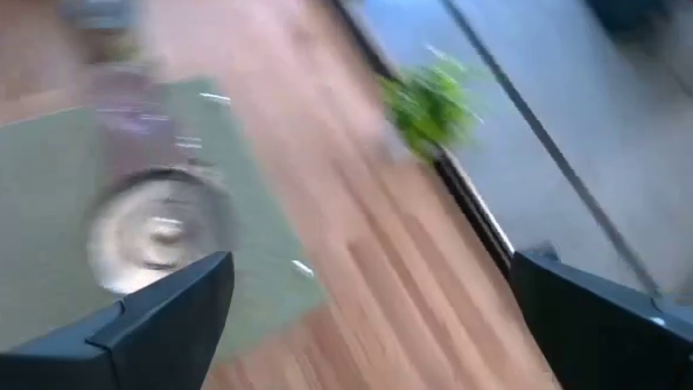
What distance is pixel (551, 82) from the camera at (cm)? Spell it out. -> Two hundred nine centimetres.
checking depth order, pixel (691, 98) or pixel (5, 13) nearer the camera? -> Pixel (5, 13).
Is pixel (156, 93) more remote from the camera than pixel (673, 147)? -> No.
